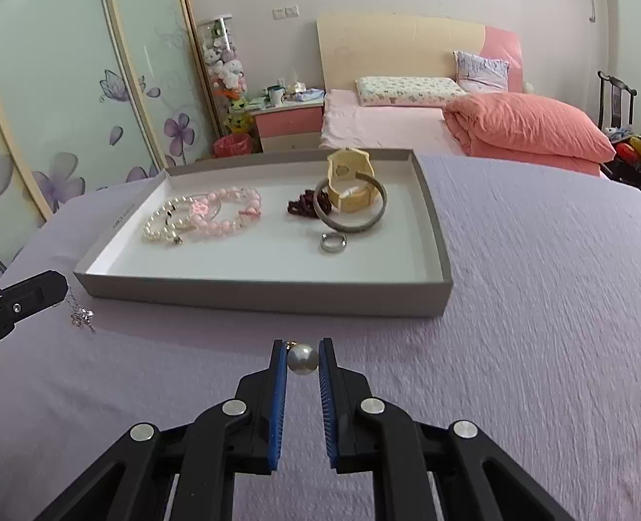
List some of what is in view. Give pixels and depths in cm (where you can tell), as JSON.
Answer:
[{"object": "grey tray", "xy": [265, 295], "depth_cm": 19.3}, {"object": "pearl earring", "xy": [302, 360], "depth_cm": 12.2}, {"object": "small silver pearl-cluster earring", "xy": [82, 317]}, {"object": "purple-covered table", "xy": [548, 322], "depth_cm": 17.3}]

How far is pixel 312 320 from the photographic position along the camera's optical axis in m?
0.202

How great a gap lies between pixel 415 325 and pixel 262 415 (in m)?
0.143

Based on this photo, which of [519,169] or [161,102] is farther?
[161,102]

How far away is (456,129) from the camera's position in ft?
3.849

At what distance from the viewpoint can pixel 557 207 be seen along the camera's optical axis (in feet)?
0.893

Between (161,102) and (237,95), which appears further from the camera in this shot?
(237,95)

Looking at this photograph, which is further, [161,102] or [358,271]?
[161,102]

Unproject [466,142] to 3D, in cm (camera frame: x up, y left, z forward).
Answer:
(48.2, -59.8, 105.8)

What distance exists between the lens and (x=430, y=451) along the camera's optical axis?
0.199 ft

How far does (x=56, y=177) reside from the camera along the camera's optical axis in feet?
2.592

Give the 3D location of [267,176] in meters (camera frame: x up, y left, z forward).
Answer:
(0.102, 0.064, 0.353)

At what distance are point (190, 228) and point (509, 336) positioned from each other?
307mm

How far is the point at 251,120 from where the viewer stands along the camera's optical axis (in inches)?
74.59

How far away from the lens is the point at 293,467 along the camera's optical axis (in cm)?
13.1

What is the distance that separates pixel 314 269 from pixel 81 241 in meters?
0.349

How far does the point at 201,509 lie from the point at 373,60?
2197 millimetres

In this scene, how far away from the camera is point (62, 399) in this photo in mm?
157
